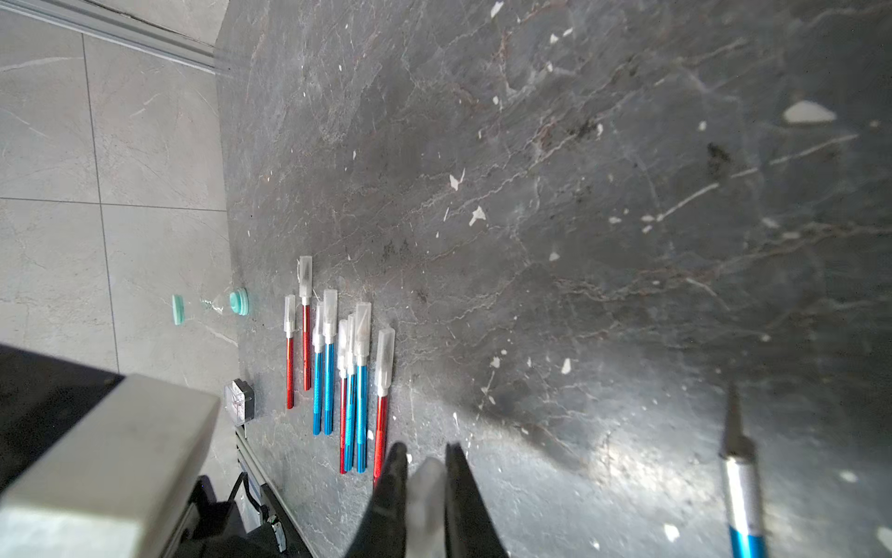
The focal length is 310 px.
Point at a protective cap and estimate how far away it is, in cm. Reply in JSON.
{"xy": [385, 335], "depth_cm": 22.3}
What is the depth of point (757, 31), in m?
0.090
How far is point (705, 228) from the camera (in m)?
0.101
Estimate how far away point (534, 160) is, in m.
0.142
